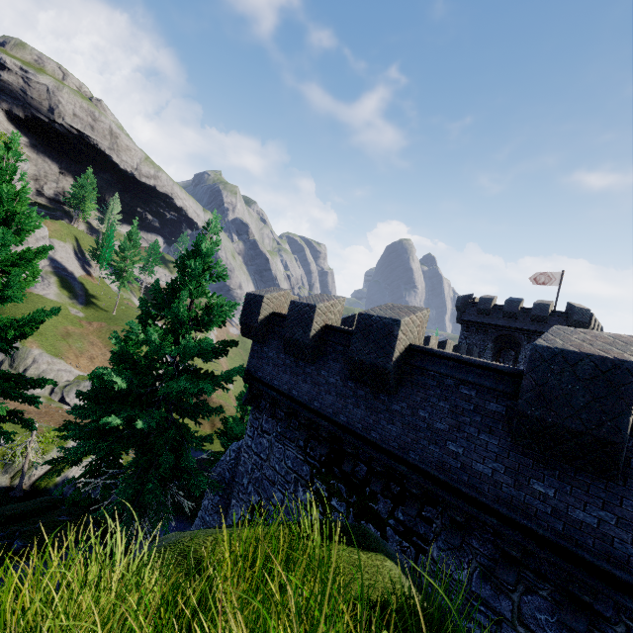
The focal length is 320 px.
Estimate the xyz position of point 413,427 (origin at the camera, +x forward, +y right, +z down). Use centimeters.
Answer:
(725, 223, 255)

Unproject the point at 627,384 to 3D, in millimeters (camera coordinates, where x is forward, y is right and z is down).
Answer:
(4531, 4453, 970)

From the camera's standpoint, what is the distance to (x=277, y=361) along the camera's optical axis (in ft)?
37.3

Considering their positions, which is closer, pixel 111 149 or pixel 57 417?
pixel 57 417

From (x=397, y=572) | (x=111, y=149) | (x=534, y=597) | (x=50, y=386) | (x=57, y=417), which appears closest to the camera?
(x=397, y=572)

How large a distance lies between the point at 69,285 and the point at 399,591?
64.4m

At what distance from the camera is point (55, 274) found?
5100cm

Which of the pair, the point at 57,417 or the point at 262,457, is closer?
the point at 262,457

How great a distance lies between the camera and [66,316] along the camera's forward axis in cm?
4681

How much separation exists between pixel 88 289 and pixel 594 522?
68022 millimetres

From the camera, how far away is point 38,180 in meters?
64.2

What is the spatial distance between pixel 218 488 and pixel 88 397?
18.7 ft

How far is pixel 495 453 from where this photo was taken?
6008 millimetres

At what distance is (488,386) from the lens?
20.4 feet

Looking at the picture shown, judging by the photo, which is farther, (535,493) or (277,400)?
(277,400)

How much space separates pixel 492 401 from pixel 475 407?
1.18 feet

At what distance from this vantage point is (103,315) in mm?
52375

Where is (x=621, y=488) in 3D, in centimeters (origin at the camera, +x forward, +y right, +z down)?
(475, 458, 258)

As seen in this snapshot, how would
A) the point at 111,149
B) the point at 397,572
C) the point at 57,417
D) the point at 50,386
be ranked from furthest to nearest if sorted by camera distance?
the point at 111,149, the point at 50,386, the point at 57,417, the point at 397,572

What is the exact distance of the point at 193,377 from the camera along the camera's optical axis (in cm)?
1109

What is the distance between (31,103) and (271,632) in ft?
284

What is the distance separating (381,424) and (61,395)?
3976 cm

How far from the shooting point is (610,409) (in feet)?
15.1
